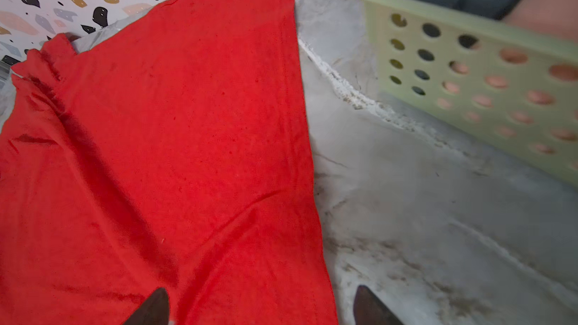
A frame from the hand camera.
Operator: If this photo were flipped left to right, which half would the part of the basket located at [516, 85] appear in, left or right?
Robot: left
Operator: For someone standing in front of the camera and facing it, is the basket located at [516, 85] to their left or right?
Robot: left
